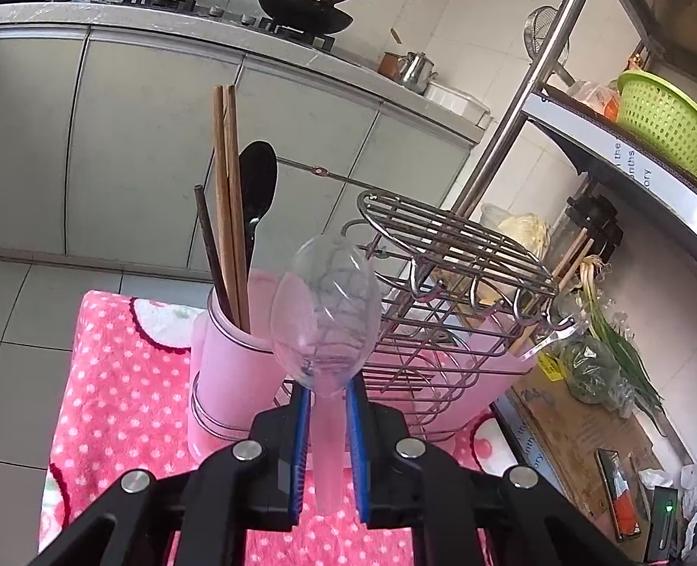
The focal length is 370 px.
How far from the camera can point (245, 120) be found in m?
0.837

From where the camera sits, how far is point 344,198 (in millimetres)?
1112

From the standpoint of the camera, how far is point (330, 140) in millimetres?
958

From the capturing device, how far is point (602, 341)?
0.556 meters

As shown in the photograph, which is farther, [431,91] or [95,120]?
[431,91]

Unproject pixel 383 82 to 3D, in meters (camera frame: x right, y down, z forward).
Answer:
(0.099, -0.543, 0.881)

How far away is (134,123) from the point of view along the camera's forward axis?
2.372ft

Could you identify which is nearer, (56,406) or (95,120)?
(56,406)

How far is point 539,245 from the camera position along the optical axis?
0.591 metres

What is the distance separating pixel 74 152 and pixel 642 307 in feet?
4.663

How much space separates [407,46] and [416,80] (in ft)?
1.183

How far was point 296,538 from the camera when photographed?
0.807 ft

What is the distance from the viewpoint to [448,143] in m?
1.093

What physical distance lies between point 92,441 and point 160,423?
0.218 ft

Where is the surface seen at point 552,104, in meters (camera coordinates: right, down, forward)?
(0.334, -0.289, 0.473)

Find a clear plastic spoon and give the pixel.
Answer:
[326,314]

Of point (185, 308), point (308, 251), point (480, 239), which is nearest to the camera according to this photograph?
point (308, 251)

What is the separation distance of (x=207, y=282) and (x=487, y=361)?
1.043 meters
